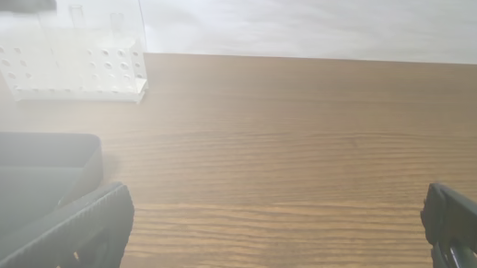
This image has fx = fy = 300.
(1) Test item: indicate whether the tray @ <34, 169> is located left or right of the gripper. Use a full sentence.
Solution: The lateral correction needed for the tray @ <34, 169> is to the left.
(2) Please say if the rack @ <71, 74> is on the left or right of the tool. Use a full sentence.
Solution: To reach the rack @ <71, 74>, the hand has to go left.
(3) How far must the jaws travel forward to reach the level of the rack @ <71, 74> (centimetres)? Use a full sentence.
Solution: Projected onto the approach axis, the distance from the fingertips to the rack @ <71, 74> comes to 30 cm.
